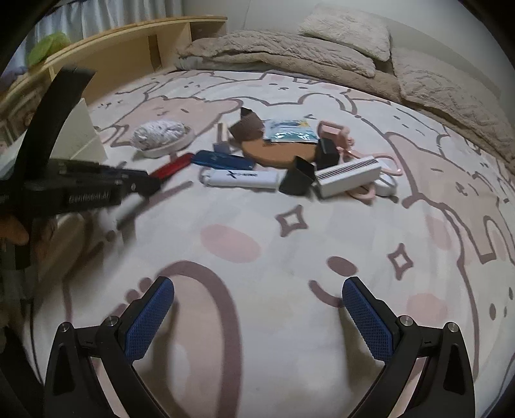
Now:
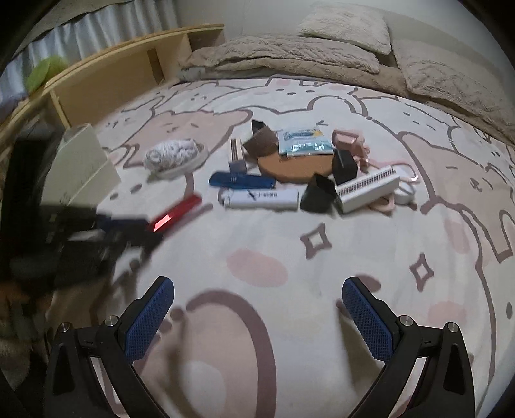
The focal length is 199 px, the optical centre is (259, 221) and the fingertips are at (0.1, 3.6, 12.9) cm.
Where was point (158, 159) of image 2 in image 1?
[145, 136]
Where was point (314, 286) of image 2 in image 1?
[287, 264]
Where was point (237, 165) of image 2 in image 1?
[220, 147]
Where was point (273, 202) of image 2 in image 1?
[253, 182]
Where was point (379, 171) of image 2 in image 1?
[360, 160]
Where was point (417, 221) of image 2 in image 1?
[397, 213]
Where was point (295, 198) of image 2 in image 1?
[275, 180]
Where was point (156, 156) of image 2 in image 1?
[143, 134]
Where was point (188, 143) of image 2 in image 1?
[176, 124]
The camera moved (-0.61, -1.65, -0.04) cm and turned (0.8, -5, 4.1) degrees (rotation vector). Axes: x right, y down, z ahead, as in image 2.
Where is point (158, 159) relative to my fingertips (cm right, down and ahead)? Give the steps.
In image 1: (145, 136)
Lens distortion: too large to triangulate
Depth by eye ≈ 23.6 cm
Right of the camera ≈ -13.8 cm
Down from the camera ≈ -8.5 cm
Offset = (right, down, depth) - fingertips = (-13.8, -8.5, 23.6) - (0.1, 3.6, 12.9) = (-13.9, -12.1, 10.7) cm
Would the fingertips close on that exact spot? no
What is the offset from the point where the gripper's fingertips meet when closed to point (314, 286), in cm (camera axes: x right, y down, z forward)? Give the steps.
In image 1: (287, 264)
Lens distortion: too large to triangulate
Depth by eye ≈ 13.4 cm
Right of the camera ≈ 3.9 cm
Down from the camera ≈ 4.7 cm
Offset = (right, down, depth) - fingertips = (3.9, 4.7, 13.4) - (0.1, 3.6, 12.9) = (3.8, 1.1, 0.5) cm
Would the fingertips close on that exact spot? maybe
